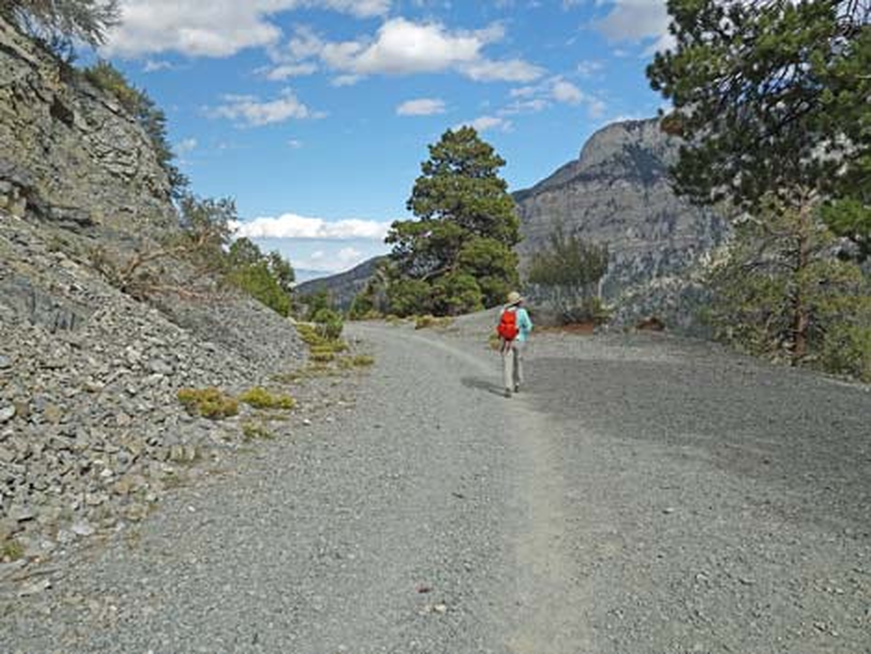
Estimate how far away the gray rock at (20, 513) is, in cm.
554.3
